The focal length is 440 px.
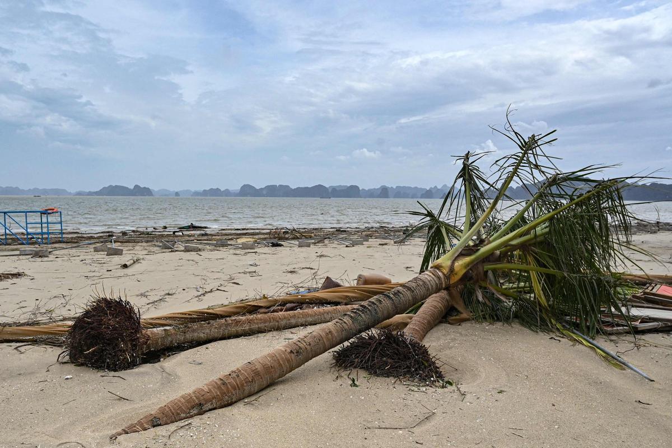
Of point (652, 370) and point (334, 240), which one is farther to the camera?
point (334, 240)

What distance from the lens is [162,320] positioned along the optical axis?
380 cm

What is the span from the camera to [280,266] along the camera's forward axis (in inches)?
352

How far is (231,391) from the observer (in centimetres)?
250

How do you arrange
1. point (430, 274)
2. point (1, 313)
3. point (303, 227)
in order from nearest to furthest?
1. point (430, 274)
2. point (1, 313)
3. point (303, 227)

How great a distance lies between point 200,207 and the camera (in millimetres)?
67375

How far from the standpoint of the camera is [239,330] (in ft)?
12.7

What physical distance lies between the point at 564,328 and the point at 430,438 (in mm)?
2268

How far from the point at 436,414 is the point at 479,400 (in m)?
0.34

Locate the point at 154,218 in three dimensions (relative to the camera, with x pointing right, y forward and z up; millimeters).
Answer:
(-15554, 37438, 505)

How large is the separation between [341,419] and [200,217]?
39.2m

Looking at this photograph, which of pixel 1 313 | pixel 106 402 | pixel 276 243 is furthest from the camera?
pixel 276 243

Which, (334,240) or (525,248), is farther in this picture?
(334,240)

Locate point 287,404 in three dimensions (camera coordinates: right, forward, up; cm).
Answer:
(-29, 254, -105)

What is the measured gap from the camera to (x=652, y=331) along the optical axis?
3.98 meters

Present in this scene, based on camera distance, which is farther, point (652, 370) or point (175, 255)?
point (175, 255)

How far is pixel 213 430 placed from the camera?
7.32 ft

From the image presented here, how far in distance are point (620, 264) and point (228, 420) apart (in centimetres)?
926

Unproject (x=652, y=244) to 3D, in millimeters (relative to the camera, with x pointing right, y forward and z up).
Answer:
(10563, 14570, -683)

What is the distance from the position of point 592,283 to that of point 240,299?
3958mm

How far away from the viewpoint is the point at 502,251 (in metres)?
4.08

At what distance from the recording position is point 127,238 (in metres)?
17.2

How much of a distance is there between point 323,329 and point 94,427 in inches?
55.7
